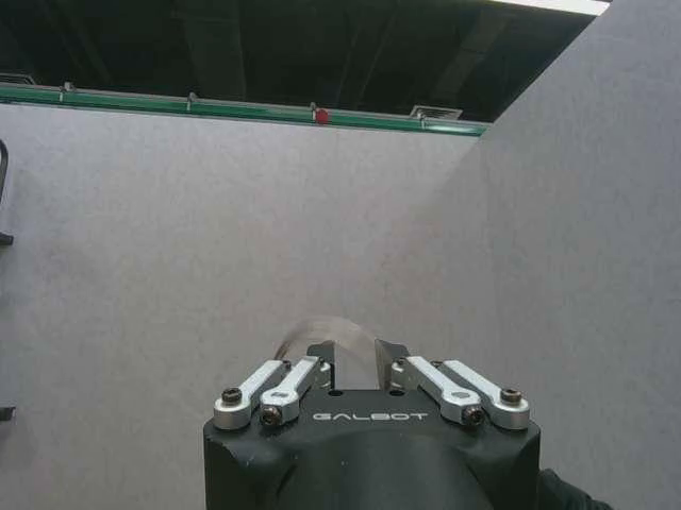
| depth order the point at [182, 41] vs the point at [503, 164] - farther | point at [182, 41] |
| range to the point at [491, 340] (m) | 1.63 |
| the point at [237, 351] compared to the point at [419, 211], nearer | point at [237, 351] |
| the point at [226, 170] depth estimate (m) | 1.60 |
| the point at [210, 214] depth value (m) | 1.55 |
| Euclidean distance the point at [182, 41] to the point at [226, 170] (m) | 2.95 |
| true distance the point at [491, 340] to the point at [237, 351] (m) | 0.97 |
